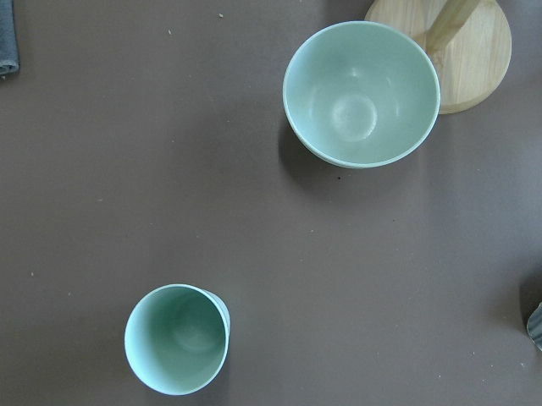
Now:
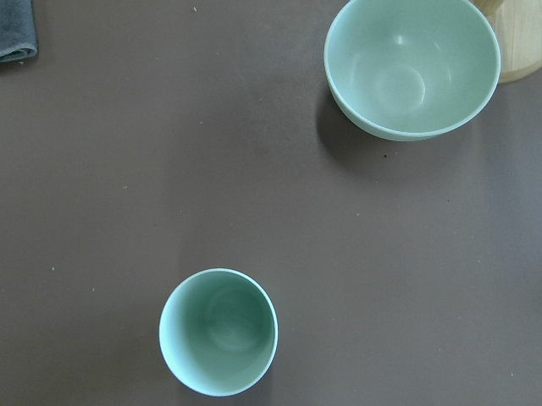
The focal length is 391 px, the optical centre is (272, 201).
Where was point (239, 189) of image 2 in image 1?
[205, 205]
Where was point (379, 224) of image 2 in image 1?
[331, 240]
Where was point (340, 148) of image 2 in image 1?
[298, 169]
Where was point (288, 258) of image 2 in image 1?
[248, 269]
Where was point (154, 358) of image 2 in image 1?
[124, 357]
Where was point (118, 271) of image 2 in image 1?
[92, 277]
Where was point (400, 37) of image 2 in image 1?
[355, 70]
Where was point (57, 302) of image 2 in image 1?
[35, 305]
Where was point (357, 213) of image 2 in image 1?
[312, 230]
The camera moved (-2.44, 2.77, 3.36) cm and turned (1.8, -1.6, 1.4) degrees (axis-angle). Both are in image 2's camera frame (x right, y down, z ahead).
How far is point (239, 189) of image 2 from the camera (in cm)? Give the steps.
Same point in image 1: (205, 205)
Lens distortion: small
Without the rotation = (205, 205) rotated by (-1.8, 1.6, -1.4) degrees = (216, 219)
Disparity in y = 219 − 189 = 30 px
Pixels from centre = 219 − 201 = 18 px
Depth = (focal length × move down − pixels from centre × move ahead) / disparity = (391 × 2.77 − 18 × 3.36) / 30 = (1083.07 − 60.48) / 30 = 1022.59 / 30 = 34.1 cm
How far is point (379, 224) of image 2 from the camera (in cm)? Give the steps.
Same point in image 1: (331, 240)
Lens distortion: small
Without the rotation = (331, 240) rotated by (-1.8, 1.6, -1.4) degrees = (344, 251)
Disparity in x = 344 − 379 = -35 px
Pixels from centre = 344 − 272 = 72 px
Depth = (focal length × move right − pixels from centre × move ahead) / disparity = (391 × (-2.44) − 72 × 3.36) / (-35) = (-954.04 − 241.92) / (-35) = -1195.96 / (-35) = 34.2 cm
